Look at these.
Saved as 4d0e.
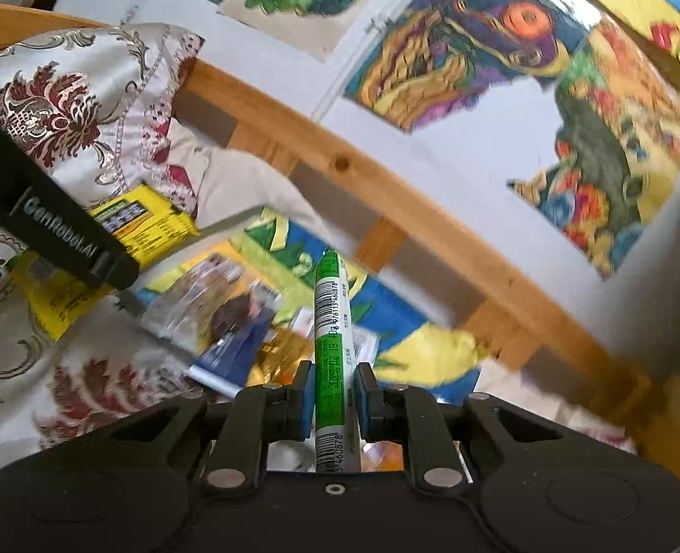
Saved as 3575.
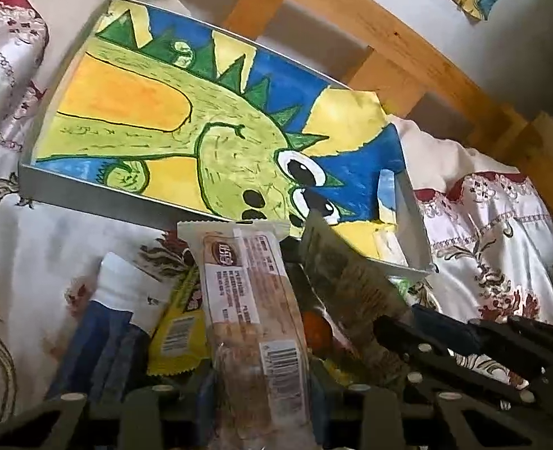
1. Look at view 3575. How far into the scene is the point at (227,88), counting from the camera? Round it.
about 42 cm
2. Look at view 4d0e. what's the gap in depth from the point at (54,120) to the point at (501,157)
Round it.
about 22 cm
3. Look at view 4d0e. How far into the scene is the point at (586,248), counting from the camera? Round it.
about 50 cm
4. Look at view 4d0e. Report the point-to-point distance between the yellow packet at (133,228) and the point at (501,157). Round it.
about 51 cm
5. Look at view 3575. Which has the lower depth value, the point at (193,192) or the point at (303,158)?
the point at (193,192)
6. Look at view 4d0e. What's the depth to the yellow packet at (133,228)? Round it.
about 18 cm
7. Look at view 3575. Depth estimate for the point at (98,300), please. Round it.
about 21 cm
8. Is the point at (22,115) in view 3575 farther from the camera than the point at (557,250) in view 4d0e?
no
